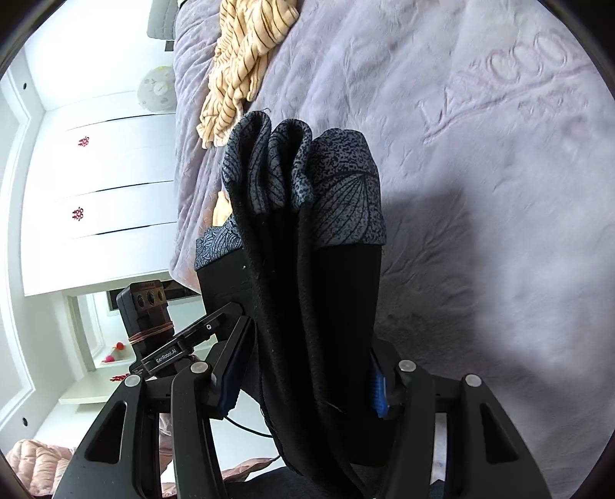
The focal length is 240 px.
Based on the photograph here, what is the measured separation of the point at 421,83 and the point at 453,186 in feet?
0.303

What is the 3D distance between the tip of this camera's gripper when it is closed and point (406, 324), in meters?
0.094

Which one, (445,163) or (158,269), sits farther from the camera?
(158,269)

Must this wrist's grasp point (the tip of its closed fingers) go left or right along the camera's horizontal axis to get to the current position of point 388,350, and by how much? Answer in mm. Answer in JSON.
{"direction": "right", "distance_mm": 35}

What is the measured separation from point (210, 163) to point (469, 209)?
29.79 inches

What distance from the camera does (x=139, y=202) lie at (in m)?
1.545

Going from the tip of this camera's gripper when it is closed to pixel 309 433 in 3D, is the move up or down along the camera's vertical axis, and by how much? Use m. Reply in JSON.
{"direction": "down", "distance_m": 0.040}

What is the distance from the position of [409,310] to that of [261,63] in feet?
1.644

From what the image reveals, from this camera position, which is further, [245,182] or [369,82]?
[369,82]

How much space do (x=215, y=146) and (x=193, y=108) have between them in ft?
0.595

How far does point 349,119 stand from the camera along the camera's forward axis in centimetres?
21.1

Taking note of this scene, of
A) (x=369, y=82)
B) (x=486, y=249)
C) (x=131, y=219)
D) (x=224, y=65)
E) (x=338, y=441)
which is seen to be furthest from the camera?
(x=131, y=219)

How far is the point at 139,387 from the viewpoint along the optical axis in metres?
0.062

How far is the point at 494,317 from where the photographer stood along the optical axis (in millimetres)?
106

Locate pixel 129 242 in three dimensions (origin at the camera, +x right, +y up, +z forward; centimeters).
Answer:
(-137.2, 14.1, 151.2)

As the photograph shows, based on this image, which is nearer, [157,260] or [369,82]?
[369,82]

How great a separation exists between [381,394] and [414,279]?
119 millimetres

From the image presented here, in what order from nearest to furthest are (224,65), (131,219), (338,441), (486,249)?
(338,441)
(486,249)
(224,65)
(131,219)

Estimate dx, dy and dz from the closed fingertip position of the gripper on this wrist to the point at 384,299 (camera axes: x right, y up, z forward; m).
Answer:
(0.070, 0.002, 0.065)

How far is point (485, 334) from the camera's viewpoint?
0.363 ft

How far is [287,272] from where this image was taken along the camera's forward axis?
0.084m

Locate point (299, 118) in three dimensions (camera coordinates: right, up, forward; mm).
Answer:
(-4, 192, 279)

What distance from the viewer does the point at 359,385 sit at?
83 mm

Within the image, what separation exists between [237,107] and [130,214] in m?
1.635

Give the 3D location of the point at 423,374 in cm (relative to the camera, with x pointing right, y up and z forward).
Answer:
(4.3, -4.1, 7.0)

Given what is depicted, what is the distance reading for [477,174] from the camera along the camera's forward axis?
0.118 metres

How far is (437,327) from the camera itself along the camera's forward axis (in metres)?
0.146
